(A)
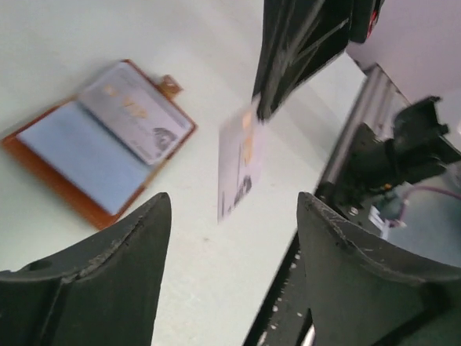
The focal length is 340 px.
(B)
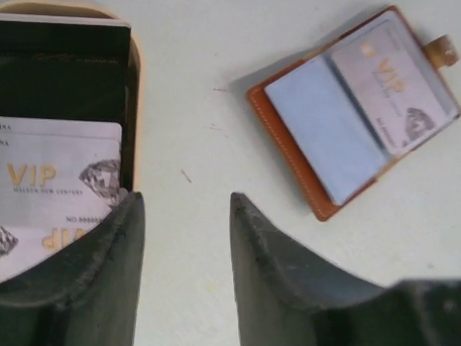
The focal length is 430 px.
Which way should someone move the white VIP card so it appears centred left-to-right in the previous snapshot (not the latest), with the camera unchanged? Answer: Right
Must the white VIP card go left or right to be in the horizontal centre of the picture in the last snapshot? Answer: Left
